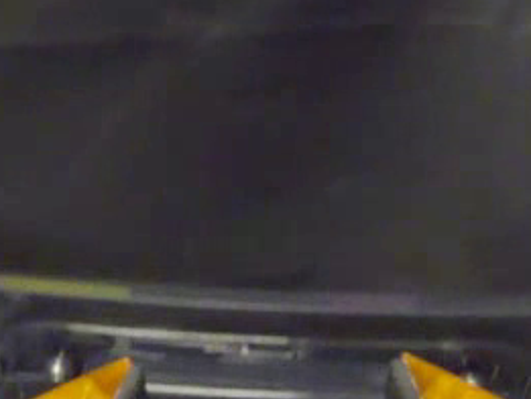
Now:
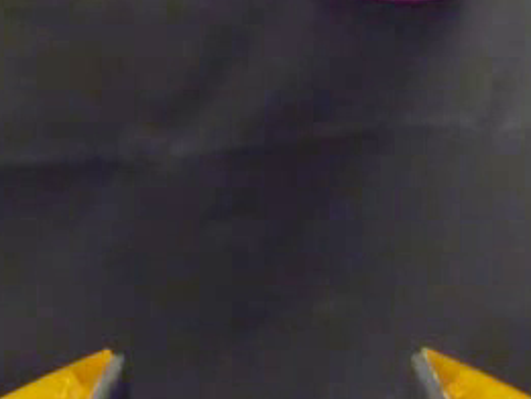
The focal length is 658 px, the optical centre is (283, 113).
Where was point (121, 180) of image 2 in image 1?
[159, 62]
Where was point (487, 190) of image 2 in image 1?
[495, 92]
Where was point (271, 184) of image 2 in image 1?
[297, 72]
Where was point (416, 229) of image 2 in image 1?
[426, 122]
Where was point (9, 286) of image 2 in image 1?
[50, 157]
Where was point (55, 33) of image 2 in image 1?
out of view
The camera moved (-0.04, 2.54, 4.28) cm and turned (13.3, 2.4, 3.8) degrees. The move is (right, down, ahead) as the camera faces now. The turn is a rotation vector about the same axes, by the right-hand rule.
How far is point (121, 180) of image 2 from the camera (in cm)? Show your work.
Match in image 1: (159, 62)
Lens distortion: too large to triangulate
Depth ≈ 48.9 cm
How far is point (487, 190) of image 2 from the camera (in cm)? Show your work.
Match in image 1: (495, 92)
Lens distortion: too large to triangulate
Depth ≈ 51.6 cm
